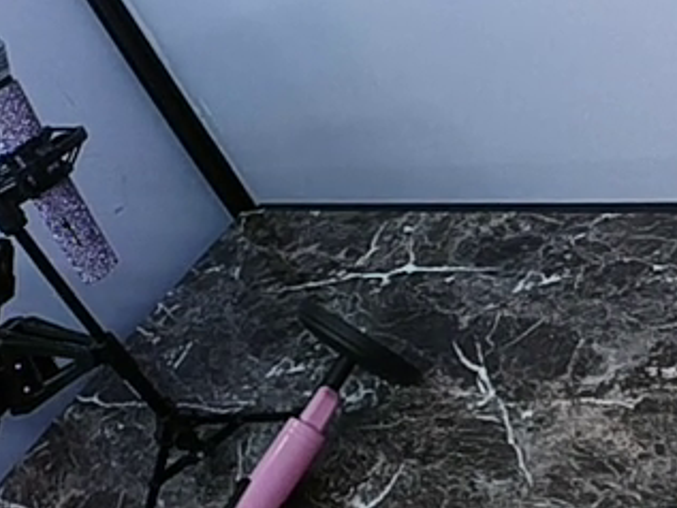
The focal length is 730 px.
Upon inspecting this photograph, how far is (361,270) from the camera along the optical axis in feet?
2.521

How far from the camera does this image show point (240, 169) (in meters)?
1.020

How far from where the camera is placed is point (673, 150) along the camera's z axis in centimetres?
58.4

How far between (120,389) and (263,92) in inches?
15.32

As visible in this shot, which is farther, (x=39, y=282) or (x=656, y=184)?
(x=39, y=282)

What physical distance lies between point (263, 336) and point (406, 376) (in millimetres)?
240

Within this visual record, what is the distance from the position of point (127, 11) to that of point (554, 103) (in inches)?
22.72

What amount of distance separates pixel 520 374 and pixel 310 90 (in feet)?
1.362

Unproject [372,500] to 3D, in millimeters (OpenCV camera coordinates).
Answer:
(25, 184, 526)

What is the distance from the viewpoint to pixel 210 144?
1.006 meters

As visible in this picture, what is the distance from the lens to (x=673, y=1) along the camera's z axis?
0.489m

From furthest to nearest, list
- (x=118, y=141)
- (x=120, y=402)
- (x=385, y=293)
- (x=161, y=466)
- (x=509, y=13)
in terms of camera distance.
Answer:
(x=118, y=141) > (x=120, y=402) > (x=385, y=293) > (x=161, y=466) > (x=509, y=13)

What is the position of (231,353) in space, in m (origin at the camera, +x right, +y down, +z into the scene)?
(-0.112, 0.105, 0.763)

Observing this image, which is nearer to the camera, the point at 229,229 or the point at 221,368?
the point at 221,368

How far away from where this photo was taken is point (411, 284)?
707mm

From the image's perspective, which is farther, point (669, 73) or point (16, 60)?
point (16, 60)

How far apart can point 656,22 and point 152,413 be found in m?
0.612

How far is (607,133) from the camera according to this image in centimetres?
61.5

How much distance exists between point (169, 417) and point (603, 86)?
1.635 feet

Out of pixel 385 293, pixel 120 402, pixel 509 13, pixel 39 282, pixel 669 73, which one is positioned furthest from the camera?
pixel 39 282

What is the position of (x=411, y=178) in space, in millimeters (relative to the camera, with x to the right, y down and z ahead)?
(81, -85, 815)

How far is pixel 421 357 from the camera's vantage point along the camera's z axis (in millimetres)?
621

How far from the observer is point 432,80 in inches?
27.26
